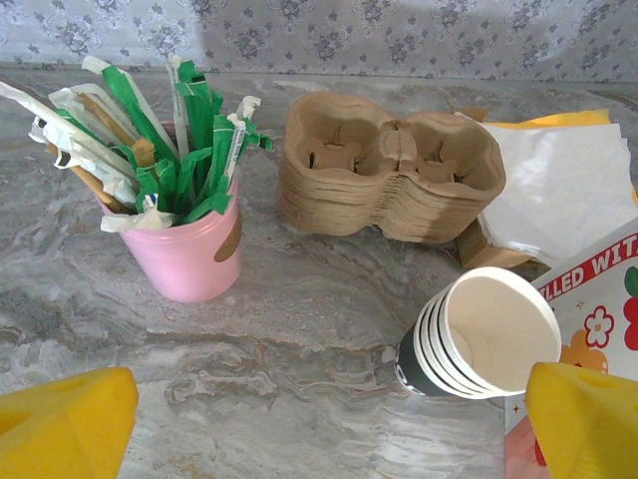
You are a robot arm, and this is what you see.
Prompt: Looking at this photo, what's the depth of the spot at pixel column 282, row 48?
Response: Close to 57.5 cm.

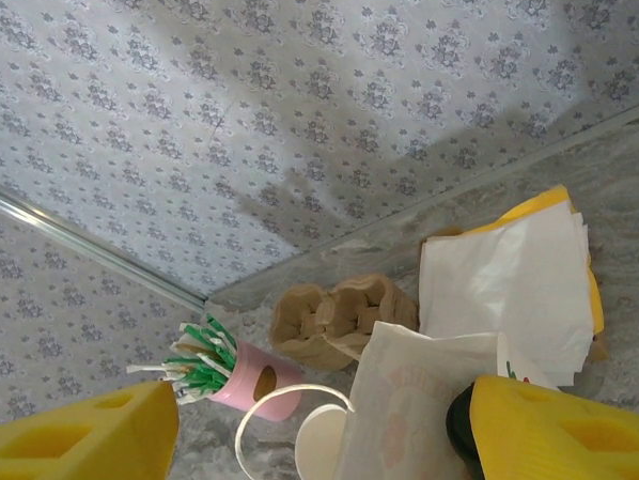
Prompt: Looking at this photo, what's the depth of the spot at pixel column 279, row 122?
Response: Close to 68.3 cm.

